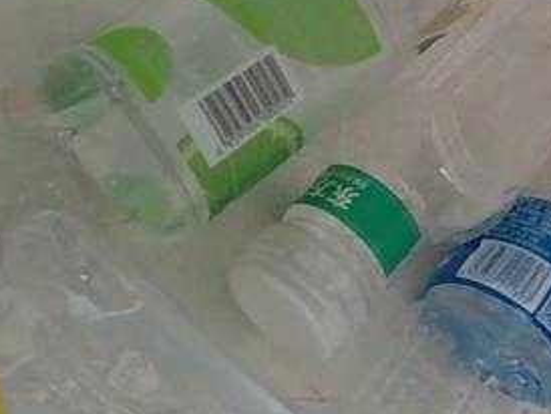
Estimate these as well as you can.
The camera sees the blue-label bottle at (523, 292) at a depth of 0.25 m.
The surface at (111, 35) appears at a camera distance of 0.19 m.
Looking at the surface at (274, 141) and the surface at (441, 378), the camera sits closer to the surface at (274, 141).
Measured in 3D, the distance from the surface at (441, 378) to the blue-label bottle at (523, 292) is 0.06 m.
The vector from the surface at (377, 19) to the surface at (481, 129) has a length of 0.05 m.
